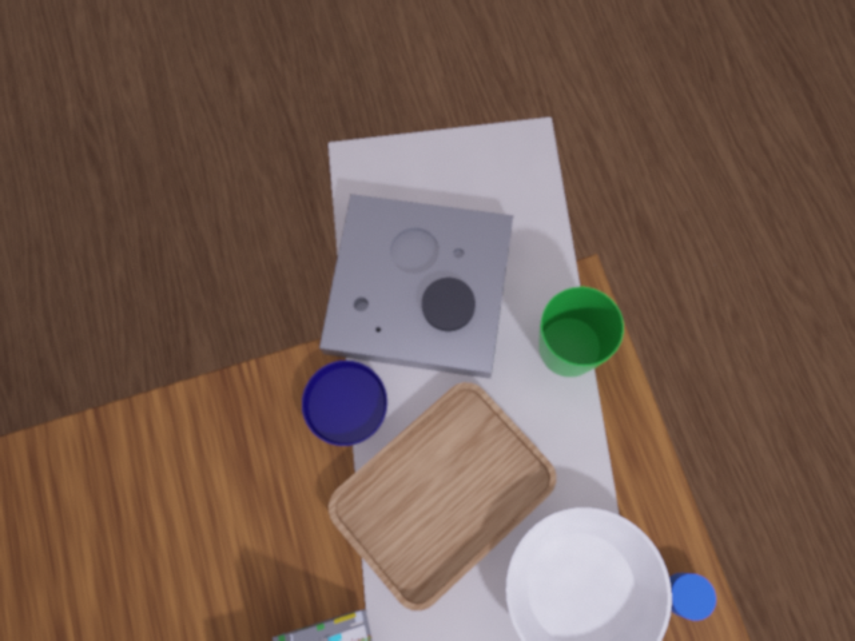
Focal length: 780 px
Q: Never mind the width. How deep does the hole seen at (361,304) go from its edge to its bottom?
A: 1.4cm
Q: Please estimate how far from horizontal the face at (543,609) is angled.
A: 0°
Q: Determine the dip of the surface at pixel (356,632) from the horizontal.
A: 52°
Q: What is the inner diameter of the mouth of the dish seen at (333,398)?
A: 6.7cm
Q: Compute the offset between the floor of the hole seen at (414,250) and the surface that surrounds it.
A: 0.7cm
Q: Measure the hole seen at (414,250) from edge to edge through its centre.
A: 4.1cm
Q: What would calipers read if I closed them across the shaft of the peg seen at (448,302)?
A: 4.4cm
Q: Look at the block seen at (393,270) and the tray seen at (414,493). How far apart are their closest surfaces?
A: 0.9cm
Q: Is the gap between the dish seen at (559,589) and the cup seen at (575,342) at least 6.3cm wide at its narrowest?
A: yes
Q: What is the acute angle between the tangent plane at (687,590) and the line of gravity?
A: 90°
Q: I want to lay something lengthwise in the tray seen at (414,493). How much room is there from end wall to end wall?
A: 14.7cm
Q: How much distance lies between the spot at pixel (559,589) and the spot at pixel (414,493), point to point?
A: 13.1cm
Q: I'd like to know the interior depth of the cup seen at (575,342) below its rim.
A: 6.5cm
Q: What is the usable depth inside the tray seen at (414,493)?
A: 1.3cm
